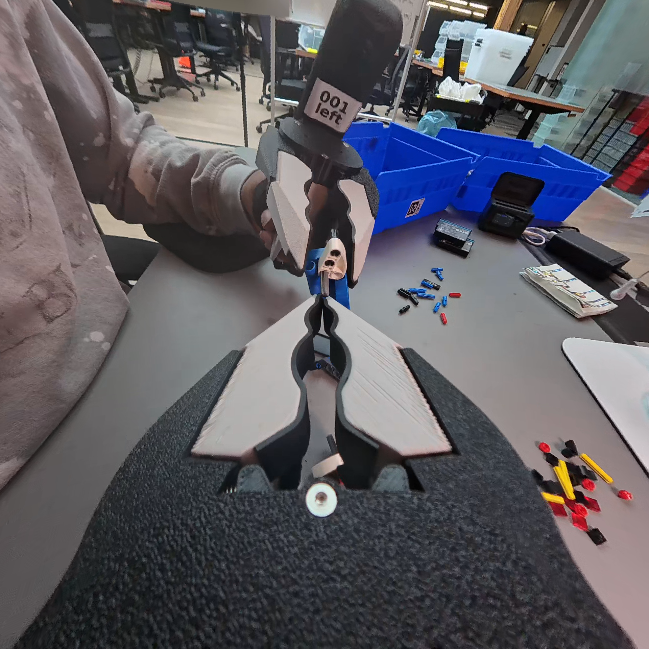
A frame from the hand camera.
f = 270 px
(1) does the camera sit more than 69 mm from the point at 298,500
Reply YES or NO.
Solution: NO.
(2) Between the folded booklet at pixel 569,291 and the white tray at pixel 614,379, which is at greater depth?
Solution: The folded booklet.
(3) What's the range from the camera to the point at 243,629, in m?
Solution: Approx. 0.038 m.
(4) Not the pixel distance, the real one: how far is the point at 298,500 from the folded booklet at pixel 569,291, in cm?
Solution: Approx. 49.9 cm.
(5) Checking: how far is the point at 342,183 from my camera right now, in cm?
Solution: Approx. 20.4 cm.
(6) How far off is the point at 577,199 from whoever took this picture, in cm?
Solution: Approx. 56.4 cm.
